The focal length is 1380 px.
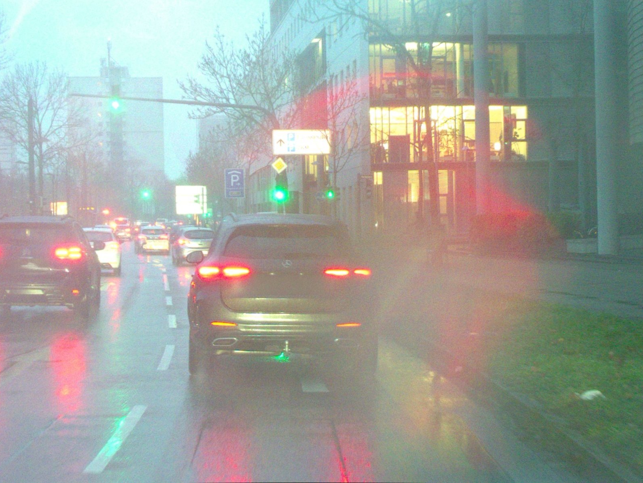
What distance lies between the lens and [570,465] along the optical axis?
28.8 feet

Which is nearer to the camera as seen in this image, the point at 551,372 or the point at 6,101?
the point at 551,372

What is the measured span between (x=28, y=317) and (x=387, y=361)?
31.6 ft

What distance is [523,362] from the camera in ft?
43.3

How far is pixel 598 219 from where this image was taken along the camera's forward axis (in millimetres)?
51758

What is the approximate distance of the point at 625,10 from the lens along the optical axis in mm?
41566

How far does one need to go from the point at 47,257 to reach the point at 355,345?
941 centimetres

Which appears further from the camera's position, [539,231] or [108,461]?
[539,231]

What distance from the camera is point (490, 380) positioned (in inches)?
506

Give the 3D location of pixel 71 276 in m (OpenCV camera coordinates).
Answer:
(-3.80, 0.53, 20.85)

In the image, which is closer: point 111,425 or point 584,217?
point 111,425

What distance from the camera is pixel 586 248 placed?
4375 centimetres

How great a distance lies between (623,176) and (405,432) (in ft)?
100

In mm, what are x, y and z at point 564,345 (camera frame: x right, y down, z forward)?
(2581, 1092, 14662)

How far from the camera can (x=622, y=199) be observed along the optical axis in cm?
4168

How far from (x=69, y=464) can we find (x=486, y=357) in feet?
20.4

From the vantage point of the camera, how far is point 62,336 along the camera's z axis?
20838 mm

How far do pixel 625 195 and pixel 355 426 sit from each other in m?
30.6

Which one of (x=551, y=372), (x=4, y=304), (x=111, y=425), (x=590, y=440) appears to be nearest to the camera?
(x=590, y=440)

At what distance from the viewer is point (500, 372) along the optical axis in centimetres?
1274

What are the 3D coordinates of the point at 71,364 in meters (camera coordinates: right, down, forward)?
(-3.80, 1.85, 20.92)

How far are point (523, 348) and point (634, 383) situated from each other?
123 inches

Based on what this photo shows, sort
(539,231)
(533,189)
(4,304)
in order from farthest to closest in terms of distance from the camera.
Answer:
(533,189), (539,231), (4,304)
